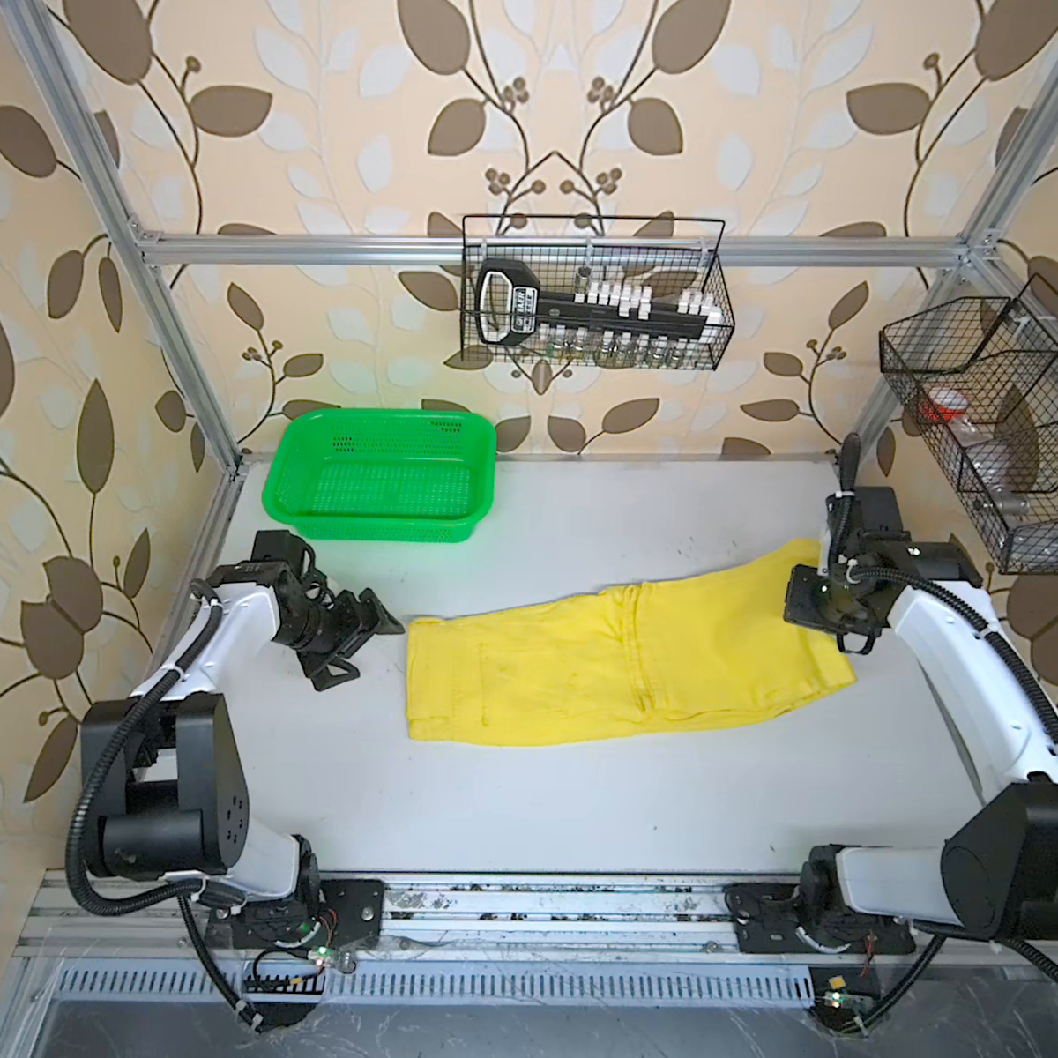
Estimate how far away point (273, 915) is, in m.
0.695
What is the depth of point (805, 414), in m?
1.192
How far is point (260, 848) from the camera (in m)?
0.580
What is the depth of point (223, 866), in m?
0.450
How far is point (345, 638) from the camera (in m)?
0.780
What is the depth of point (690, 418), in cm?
119.9
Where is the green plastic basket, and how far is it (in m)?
(339, 473), 1.205 m
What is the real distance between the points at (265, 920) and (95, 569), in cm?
50.1
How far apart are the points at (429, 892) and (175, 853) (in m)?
0.423
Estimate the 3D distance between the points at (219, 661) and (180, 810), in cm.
11.2
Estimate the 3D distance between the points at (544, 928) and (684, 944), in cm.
16.1
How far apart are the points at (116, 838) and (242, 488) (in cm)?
83.6
